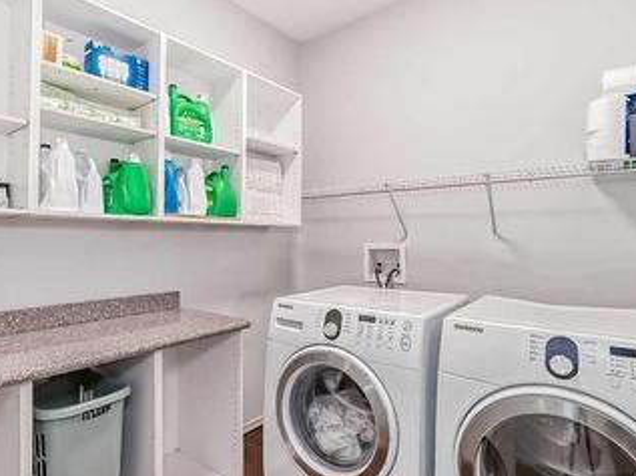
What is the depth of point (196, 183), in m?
1.72
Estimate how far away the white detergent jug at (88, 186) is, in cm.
142.3
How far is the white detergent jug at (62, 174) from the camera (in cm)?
131.3
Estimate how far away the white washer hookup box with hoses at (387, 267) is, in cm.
215.2
